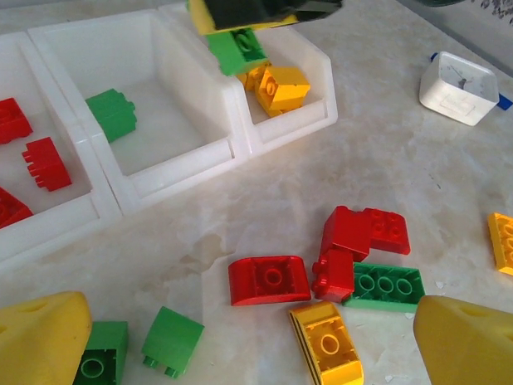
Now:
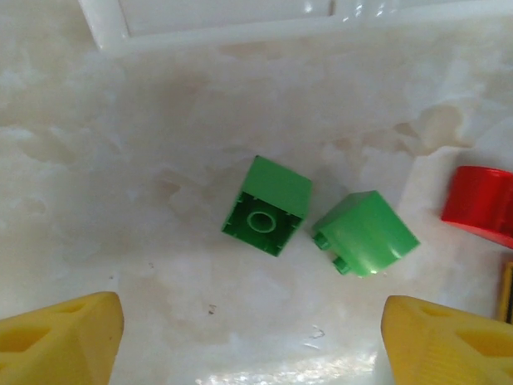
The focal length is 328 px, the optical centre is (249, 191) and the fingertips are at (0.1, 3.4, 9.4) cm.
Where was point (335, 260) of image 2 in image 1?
[166, 371]
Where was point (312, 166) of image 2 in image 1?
[130, 311]
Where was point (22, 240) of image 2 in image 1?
out of view
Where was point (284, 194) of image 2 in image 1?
[100, 338]
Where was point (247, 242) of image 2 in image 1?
out of view
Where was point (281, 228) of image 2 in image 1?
[110, 365]
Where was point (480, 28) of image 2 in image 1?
[209, 186]
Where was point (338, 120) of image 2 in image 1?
[139, 273]
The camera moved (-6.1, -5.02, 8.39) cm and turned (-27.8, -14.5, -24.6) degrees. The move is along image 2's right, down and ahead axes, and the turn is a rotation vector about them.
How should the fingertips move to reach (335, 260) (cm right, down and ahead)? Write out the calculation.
In image 1: (166, 371)
Lens distortion: small
With the camera's turn undone = (166, 371) rotated by (27.8, 14.5, 24.6) degrees = (228, 171)
Disparity in x = 228 − 335 = -107 px
Pixels from centre = 228 − 249 = -21 px
Depth = (focal length × move right − pixels from centre × move ahead) ÷ disparity = (328 × (-6.1) − (-21) × 8.39) ÷ (-107) = (-2000.8 − (-176.19)) ÷ (-107) = -1824.61 ÷ (-107) = 17.1 cm
Right of the camera = (x − centre x) × depth ÷ focal length = (335 − 249) × 17.1 ÷ 328 = 4.5 cm
Down from the camera = (y − centre y) × depth ÷ focal length = (260 − 191) × 17.1 ÷ 328 = 3.6 cm
Offset = (right, down, depth) − fingertips = (4.5, 3.6, 17.1) − (0.1, 3.4, 9.4) = (4.4, 0.2, 7.7) cm
Would closing now pinch that exact spot? no
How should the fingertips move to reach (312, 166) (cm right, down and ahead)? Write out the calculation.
In image 1: (130, 311)
Lens distortion: small
With the camera's turn undone = (130, 311) rotated by (27.8, 14.5, 24.6) degrees = (216, 110)
Disparity in x = 216 − 312 = -96 px
Pixels from centre = 216 − 249 = -33 px
Depth = (focal length × move right − pixels from centre × move ahead) ÷ disparity = (328 × (-6.1) − (-33) × 8.39) ÷ (-96) = (-2000.8 − (-276.87)) ÷ (-96) = -1723.93 ÷ (-96) = 18.0 cm
Right of the camera = (x − centre x) × depth ÷ focal length = (312 − 249) × 18.0 ÷ 328 = 3.5 cm
Down from the camera = (y − centre y) × depth ÷ focal length = (166 − 191) × 18.0 ÷ 328 = -1.4 cm
Offset = (right, down, depth) − fingertips = (3.5, -1.4, 18.0) − (0.1, 3.4, 9.4) = (3.4, -4.8, 8.6) cm
Would closing now pinch that exact spot? no
